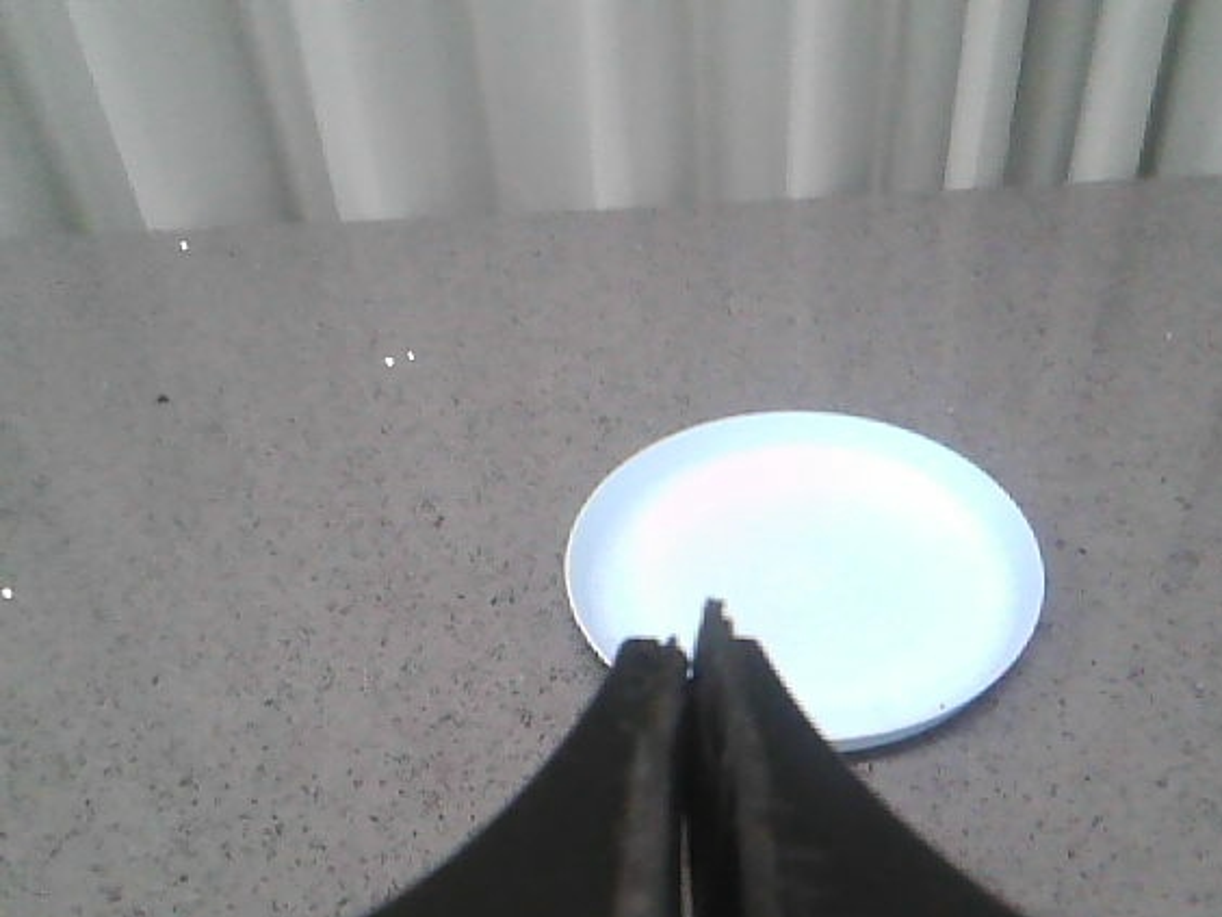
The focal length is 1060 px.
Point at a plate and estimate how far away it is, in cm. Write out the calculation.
Position in the image: (882, 569)
Edge pixels: (598, 487), (1023, 644)
Size in the image = √((1023 − 598)² + (644 − 487)²) = 453 px
True size ≈ 18.3 cm
Depth = focal length × true size / size in the image = 1060 × 18.3 / 453 = 42.8 cm
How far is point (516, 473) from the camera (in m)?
0.496
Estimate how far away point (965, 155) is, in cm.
71.9
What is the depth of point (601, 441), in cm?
51.3
